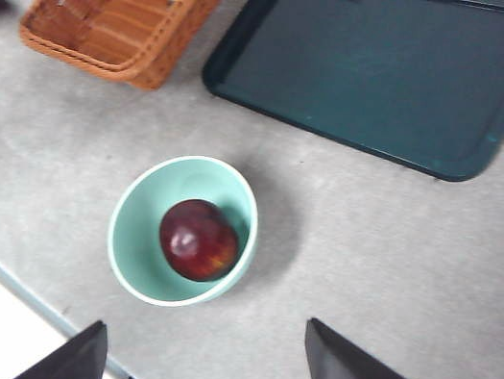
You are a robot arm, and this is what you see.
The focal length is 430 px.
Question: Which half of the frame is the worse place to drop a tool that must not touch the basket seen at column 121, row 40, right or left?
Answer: left

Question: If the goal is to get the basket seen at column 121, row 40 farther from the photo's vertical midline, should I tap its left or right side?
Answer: right

